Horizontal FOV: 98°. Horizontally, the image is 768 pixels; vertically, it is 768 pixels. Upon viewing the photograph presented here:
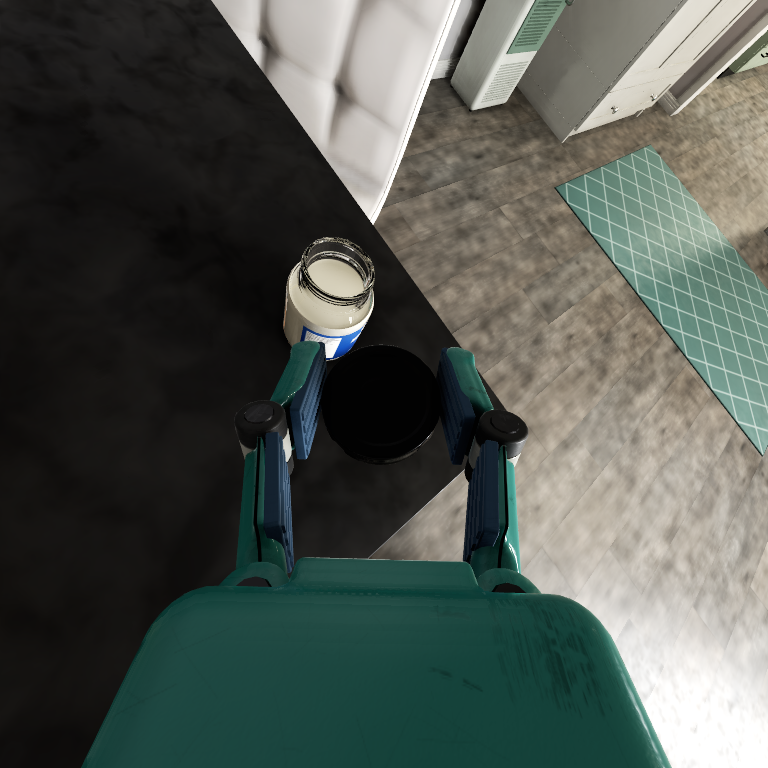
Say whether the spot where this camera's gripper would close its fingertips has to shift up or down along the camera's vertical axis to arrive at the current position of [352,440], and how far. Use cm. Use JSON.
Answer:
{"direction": "down", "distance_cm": 2.1}

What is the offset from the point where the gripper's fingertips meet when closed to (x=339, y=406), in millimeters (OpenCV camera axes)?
(-17, 8, -3)

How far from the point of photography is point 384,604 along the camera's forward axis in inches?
1.97

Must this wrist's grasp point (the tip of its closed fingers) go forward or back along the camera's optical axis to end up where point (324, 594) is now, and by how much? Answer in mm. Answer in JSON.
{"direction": "back", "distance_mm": 85}

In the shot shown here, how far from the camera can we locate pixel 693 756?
1061mm

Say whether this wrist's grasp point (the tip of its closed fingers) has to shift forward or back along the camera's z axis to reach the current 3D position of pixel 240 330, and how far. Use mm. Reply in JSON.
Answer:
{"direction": "forward", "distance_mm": 121}

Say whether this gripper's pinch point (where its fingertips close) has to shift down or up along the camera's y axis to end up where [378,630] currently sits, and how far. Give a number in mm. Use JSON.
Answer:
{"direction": "down", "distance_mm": 34}

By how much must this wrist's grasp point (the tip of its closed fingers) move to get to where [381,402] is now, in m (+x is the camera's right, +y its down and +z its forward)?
(0.000, 0.007, -0.003)

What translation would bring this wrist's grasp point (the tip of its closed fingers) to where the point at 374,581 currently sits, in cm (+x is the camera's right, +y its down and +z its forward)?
(-0.1, 3.3, -8.0)

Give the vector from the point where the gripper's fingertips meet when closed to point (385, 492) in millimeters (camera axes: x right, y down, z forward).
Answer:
(2, 83, 119)

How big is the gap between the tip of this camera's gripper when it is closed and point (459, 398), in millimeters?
36

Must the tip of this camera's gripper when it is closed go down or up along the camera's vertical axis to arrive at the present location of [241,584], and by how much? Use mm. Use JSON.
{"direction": "down", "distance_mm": 36}

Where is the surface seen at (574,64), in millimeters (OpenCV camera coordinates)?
(972, -1631, 1688)

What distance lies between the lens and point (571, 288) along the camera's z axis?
1.55 m

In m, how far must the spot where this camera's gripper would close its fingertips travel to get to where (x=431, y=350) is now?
0.18

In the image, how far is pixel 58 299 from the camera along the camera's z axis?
8.82 inches

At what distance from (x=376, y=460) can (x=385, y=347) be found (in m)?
0.05

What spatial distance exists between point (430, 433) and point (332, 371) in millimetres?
47

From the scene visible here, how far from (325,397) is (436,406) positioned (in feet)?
0.15

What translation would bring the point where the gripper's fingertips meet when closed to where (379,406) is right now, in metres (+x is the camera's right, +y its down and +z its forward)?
(-0.001, 0.008, -0.003)
